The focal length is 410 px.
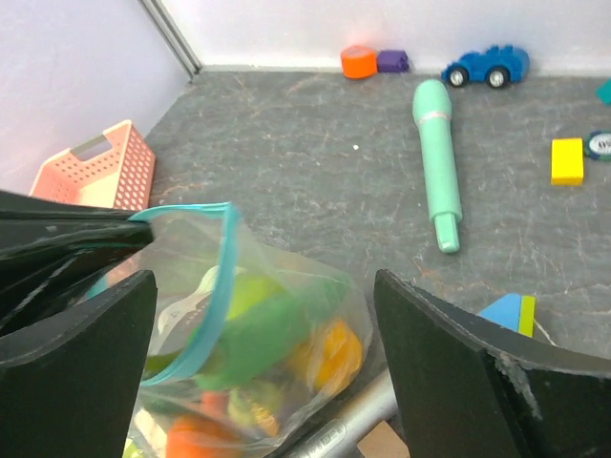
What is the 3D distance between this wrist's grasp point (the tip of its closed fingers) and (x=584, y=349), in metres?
0.315

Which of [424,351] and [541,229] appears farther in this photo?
[541,229]

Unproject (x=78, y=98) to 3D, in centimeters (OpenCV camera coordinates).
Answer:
(-43.6, -25.1, 75.6)

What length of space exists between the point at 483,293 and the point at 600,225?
0.393 feet

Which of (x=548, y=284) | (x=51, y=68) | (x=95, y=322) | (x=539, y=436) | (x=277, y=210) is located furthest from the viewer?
(x=51, y=68)

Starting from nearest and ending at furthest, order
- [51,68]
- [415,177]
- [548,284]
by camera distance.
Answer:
[548,284] → [415,177] → [51,68]

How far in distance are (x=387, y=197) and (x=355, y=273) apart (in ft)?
0.344

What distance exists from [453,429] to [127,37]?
91.7 cm

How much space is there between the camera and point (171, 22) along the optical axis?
842 mm

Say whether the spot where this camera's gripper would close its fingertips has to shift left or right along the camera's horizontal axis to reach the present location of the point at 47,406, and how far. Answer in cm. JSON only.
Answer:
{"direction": "left", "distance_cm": 3.3}

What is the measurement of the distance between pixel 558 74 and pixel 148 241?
1.729ft

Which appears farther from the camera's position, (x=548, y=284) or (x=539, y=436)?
(x=548, y=284)

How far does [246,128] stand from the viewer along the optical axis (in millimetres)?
689

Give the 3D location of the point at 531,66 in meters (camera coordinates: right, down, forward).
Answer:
(0.279, -0.202, 0.536)

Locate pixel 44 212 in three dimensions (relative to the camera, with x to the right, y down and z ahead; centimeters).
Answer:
(-10.3, -0.7, 15.3)

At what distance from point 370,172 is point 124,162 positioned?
37.9 centimetres

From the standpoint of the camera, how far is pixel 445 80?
0.569 meters

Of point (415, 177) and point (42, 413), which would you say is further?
point (415, 177)

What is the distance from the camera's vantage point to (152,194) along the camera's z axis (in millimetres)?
679

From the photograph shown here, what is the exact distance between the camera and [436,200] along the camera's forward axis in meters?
0.439

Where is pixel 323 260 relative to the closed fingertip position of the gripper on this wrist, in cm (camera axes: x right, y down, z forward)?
(3.4, 2.0, 33.2)

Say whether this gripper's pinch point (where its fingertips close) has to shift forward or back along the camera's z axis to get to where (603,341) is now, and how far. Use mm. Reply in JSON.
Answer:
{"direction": "forward", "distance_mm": 194}

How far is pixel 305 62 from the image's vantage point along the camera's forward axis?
73.2cm

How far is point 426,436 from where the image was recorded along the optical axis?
105 millimetres

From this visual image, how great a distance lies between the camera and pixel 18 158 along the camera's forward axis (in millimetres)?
701

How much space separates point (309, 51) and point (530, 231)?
1.599 feet

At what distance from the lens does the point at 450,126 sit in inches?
19.55
